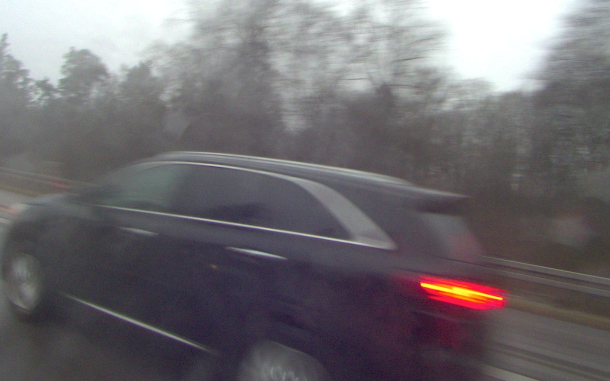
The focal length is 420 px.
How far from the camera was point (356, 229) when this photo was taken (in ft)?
11.7

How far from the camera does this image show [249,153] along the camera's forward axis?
25294 mm

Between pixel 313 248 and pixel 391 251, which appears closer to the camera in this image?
pixel 391 251

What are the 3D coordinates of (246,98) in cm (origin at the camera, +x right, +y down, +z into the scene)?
(-339, -507, 2420)

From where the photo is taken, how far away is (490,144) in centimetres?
241

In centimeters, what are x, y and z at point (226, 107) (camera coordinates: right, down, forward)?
(-435, -439, 2314)

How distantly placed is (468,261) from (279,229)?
1.10m

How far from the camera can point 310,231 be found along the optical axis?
3001 mm

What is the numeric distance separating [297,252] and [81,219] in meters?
1.95

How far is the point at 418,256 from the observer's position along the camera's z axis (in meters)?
2.35

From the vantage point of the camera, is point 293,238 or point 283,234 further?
point 293,238

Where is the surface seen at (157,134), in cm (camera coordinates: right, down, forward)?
(-669, -245, 1887)

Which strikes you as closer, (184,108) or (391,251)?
(391,251)

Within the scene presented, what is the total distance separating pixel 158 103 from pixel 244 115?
14.5ft

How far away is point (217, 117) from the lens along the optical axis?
21741 millimetres

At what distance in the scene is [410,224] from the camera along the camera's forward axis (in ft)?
7.99

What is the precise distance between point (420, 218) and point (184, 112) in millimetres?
21840

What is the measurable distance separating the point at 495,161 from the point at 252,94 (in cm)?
2291

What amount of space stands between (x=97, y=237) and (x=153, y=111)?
16.9 metres

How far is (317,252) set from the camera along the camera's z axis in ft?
8.77

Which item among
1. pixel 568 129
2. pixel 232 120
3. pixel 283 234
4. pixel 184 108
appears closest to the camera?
pixel 283 234

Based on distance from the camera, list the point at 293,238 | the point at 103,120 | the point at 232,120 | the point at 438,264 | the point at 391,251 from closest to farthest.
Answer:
the point at 391,251 < the point at 438,264 < the point at 293,238 < the point at 103,120 < the point at 232,120

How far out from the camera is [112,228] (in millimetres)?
3070
